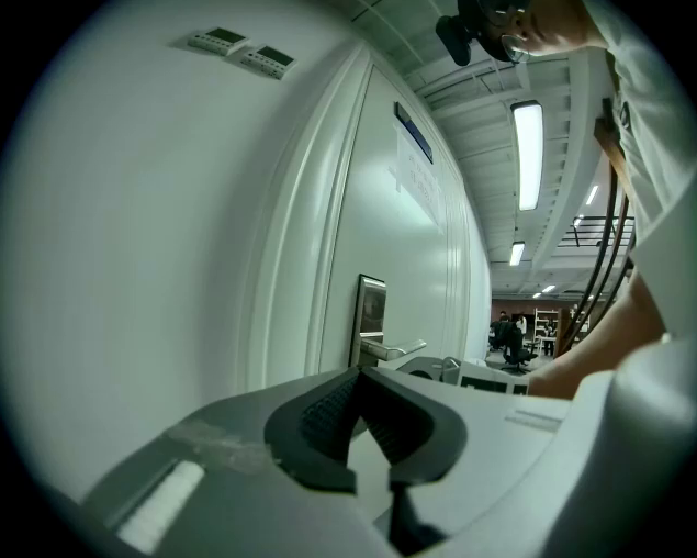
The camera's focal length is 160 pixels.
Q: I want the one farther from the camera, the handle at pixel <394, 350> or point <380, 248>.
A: Point <380, 248>
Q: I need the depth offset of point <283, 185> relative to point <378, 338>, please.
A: -13.0 cm
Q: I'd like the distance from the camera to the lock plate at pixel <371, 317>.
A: 29.3 cm
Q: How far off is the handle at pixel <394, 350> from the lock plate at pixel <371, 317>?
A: 7.0 cm
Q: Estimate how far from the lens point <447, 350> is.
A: 65.3 cm
